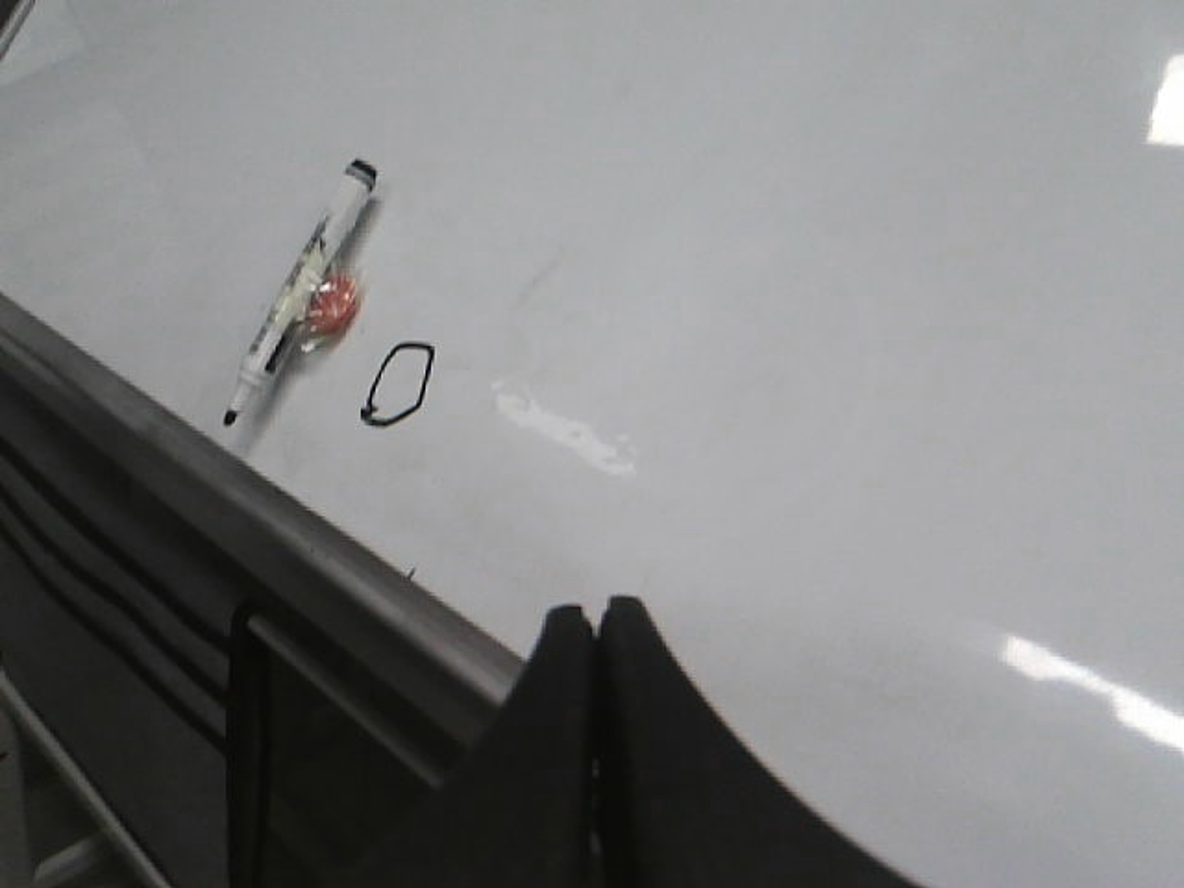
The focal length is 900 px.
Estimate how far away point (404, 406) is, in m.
0.407
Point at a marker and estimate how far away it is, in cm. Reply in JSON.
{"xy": [272, 341], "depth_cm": 42.7}
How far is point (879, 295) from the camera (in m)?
0.320
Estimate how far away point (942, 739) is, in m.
0.270
